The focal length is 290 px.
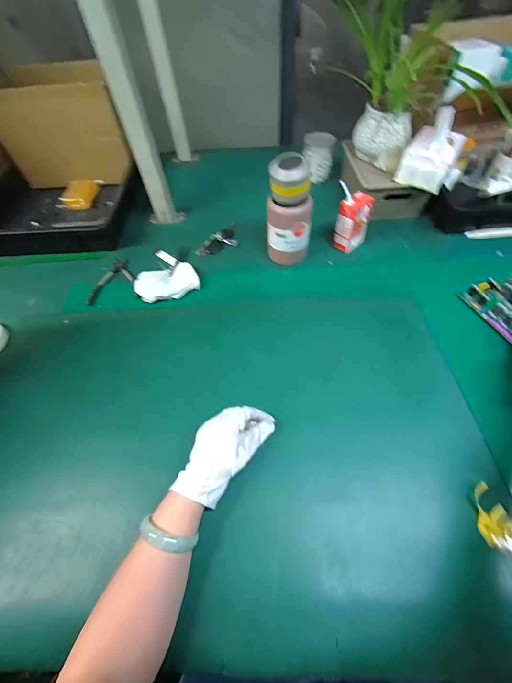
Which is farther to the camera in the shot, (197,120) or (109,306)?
(197,120)

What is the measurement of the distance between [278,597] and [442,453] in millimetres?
284

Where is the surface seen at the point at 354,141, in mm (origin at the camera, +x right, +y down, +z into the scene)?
(247, -500, 719)

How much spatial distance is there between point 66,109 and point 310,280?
0.981 meters

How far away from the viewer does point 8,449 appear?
45.9 cm

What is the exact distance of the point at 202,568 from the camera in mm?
346

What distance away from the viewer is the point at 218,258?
67.7 centimetres

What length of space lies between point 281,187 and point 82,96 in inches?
35.36

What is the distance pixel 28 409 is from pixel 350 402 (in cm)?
54.7

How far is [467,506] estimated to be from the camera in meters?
0.371

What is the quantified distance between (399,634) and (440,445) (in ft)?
0.744

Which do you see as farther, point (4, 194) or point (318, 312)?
point (4, 194)

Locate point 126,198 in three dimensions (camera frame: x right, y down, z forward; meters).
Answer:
(-0.317, -0.349, 0.702)

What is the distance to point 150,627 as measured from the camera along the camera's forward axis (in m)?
0.302

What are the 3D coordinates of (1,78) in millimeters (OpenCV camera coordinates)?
(-721, -744, 816)

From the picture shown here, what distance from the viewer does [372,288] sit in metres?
0.600

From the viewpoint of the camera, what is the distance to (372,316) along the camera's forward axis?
1.860 ft

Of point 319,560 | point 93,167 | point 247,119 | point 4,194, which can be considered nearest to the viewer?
point 319,560

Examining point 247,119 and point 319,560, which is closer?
point 319,560

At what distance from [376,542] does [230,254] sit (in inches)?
23.57

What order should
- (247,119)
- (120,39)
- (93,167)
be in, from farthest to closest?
(93,167), (247,119), (120,39)

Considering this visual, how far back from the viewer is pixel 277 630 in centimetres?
31.8

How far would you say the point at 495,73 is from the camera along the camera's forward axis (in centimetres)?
71.7
